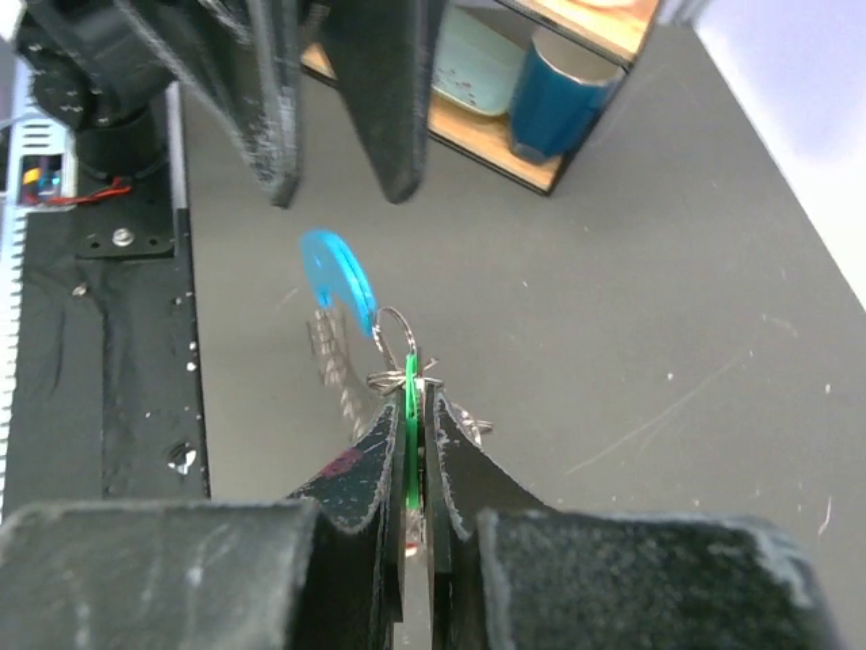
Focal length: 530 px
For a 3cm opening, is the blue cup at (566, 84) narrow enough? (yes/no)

No.

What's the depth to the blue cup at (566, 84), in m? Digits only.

0.448

